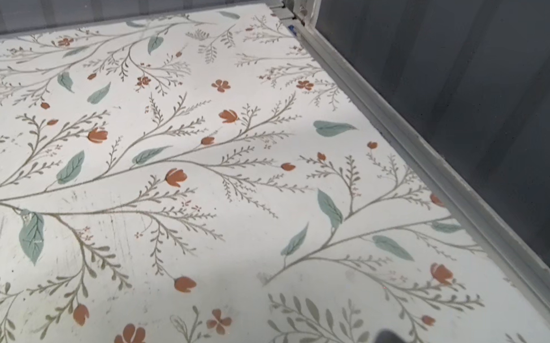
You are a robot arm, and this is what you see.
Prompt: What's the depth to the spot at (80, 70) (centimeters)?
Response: 31.9 cm

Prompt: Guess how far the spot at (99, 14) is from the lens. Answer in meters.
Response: 0.411 m

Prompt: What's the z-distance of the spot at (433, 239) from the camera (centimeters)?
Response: 26.4 cm

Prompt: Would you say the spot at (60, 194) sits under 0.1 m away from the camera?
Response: no

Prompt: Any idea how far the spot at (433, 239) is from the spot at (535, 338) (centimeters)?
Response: 5.9 cm

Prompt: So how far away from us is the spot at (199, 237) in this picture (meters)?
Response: 0.233 m

